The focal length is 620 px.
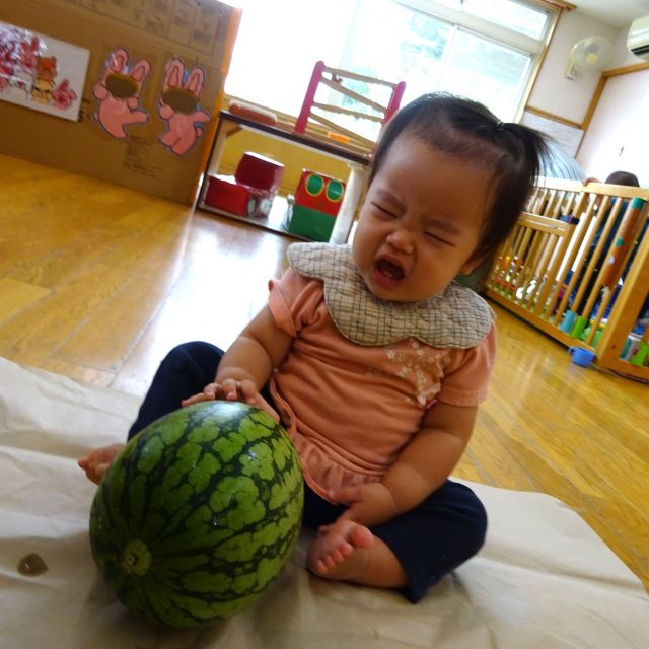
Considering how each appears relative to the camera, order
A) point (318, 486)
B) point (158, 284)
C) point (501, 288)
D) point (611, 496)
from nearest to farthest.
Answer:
point (318, 486)
point (611, 496)
point (158, 284)
point (501, 288)

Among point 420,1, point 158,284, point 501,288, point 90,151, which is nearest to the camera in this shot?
point 158,284

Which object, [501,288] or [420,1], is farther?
[420,1]

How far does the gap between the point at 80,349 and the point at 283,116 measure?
4.62 metres

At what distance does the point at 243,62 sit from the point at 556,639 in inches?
212

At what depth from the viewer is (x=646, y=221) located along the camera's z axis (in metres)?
2.71

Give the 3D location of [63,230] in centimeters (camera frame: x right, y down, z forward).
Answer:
(-80, -29, 192)

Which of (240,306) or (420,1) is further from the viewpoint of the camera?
(420,1)

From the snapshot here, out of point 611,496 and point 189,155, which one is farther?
point 189,155

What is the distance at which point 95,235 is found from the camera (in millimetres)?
2002

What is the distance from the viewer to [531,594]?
0.84 metres

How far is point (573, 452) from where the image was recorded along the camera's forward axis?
1525 millimetres

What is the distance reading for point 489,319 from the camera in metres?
0.88

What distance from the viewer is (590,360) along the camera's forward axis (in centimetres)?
268

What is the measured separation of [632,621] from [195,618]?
628 mm

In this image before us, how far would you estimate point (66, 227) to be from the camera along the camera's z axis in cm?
196

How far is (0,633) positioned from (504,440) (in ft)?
3.81

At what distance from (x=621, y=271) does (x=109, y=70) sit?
8.32 feet

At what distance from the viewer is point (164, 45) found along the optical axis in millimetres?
2953

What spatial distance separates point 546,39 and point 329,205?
3416 millimetres

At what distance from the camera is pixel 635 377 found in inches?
106

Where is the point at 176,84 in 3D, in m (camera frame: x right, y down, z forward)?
(-0.72, -1.17, 3.04)

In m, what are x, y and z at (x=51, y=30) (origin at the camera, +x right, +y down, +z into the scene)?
(-1.23, -1.32, 2.80)
